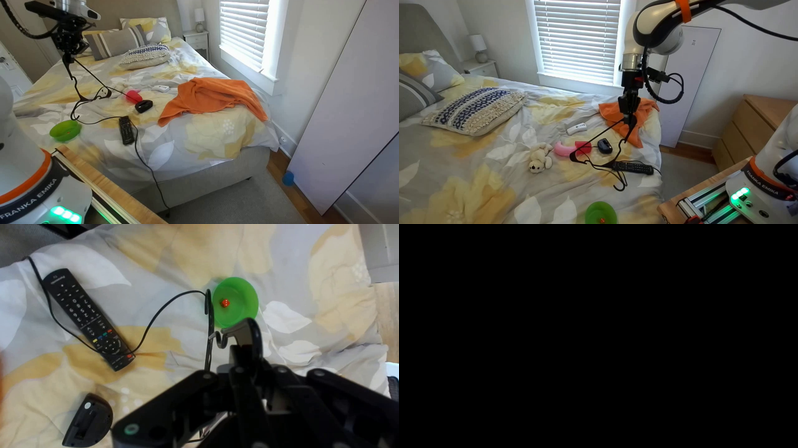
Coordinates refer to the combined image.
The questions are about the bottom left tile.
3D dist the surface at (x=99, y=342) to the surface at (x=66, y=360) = 2.7 inches
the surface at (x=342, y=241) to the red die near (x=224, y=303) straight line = 16.7 inches
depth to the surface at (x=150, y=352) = 19.1 inches
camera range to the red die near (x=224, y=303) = 20.7 inches
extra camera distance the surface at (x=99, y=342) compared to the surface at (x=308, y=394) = 13.4 inches
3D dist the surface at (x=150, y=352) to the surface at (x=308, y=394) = 16.4 inches
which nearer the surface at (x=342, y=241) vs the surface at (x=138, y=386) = The surface at (x=138, y=386)
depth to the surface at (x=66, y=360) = 17.1 inches
